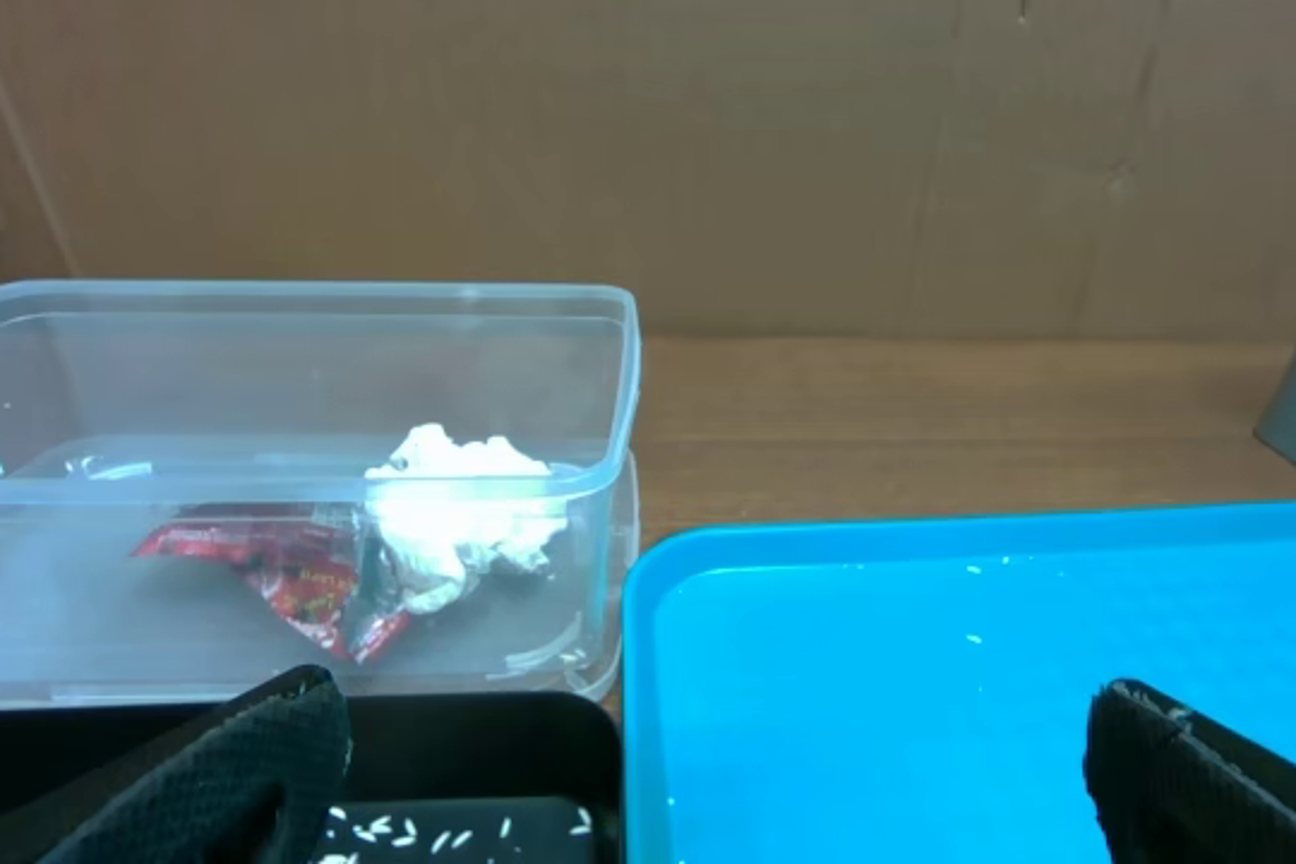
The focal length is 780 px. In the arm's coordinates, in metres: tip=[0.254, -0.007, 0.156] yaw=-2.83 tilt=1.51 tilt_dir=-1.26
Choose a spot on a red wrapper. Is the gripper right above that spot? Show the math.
Red wrapper: at (303, 553)
Spot straight below the gripper: below the picture
Error right in the picture: about -0.139 m
Error up in the picture: about 0.147 m
Picture right, in the arm's axes = (cos(yaw), sin(yaw)) = (cos(-2.83), sin(-2.83)) = (-0.952, -0.307)
Picture up, in the arm's axes = (-sin(yaw), cos(yaw)) = (0.307, -0.952)
Move = error right * picture right + error up * picture up = -0.139 * (-0.952, -0.307) + 0.147 * (0.307, -0.952) = (0.177, -0.097) m
Goal = tip + move = (0.254, -0.007) + (0.177, -0.097) = (0.431, -0.104) m
Distance to move = sqrt(0.177^2 + (-0.097)^2) = 0.202 m
Lined up (within 0.02 m)? 0.202 >= 0.02, so no
